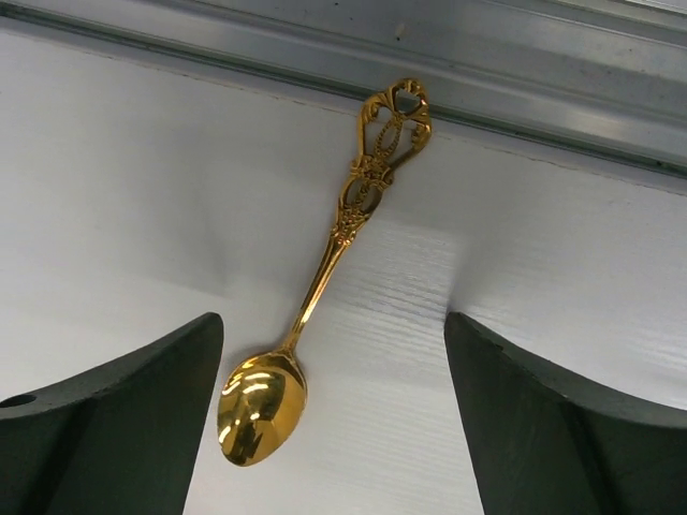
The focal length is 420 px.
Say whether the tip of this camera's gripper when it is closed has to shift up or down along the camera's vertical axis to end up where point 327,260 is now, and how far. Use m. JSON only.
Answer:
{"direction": "up", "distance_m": 0.020}

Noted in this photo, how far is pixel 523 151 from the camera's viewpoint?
116 millimetres

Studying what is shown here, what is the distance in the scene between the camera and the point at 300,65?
11.6 cm

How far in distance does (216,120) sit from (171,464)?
94 mm

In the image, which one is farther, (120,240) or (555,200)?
(120,240)

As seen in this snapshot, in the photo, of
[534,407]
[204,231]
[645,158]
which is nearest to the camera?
[534,407]

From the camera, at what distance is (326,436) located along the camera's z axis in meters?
0.19

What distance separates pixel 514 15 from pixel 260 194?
8.6 centimetres

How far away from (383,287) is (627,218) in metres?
0.08

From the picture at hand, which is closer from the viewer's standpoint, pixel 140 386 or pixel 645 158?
pixel 140 386

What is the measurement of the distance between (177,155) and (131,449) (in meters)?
0.09

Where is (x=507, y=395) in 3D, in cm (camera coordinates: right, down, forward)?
(3.8, 3.1, 9.6)

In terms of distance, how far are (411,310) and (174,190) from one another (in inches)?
3.56

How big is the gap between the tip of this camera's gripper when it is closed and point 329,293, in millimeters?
9

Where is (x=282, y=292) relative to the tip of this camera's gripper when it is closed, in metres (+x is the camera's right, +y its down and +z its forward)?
(-0.018, -0.009, 0.004)

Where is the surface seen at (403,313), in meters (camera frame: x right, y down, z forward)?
(0.021, 0.019, 0.150)

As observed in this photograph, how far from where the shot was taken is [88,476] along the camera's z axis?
0.07 m

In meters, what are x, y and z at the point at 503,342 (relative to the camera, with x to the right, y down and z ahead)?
(0.043, 0.022, 0.112)

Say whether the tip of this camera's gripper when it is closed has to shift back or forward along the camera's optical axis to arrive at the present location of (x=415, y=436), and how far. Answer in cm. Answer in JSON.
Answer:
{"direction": "forward", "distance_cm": 3.4}

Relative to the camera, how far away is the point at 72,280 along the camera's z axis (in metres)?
0.17

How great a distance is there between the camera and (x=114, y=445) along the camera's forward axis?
0.252ft

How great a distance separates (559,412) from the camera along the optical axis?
7.3 centimetres

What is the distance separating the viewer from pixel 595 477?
0.06m

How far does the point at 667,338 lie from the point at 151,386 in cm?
15.8

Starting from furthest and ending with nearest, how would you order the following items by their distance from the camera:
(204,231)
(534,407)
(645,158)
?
(204,231), (645,158), (534,407)

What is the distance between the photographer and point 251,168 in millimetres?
130

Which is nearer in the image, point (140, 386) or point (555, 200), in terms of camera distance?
point (140, 386)
